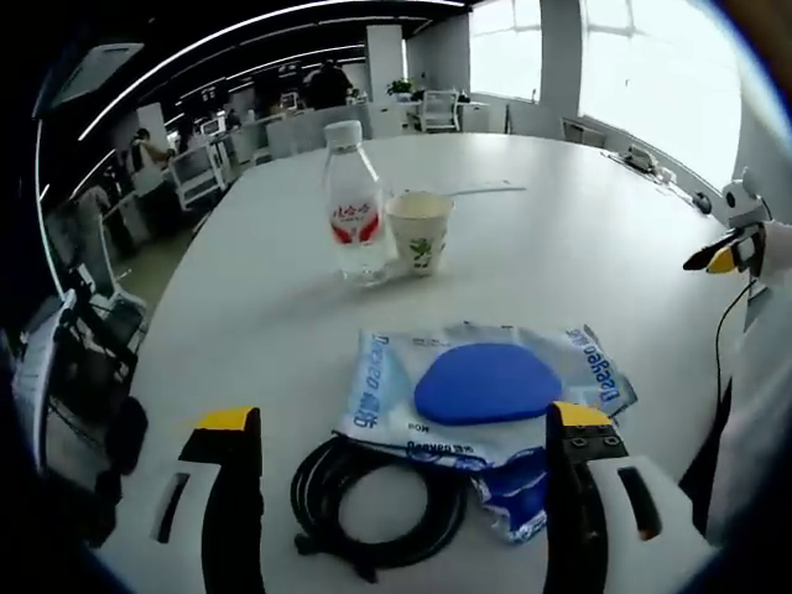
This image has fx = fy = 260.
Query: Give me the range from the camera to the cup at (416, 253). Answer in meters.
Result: 0.275m.
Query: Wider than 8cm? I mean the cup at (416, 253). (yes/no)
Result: no
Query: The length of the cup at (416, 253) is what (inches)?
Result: Approximately 3.5in.
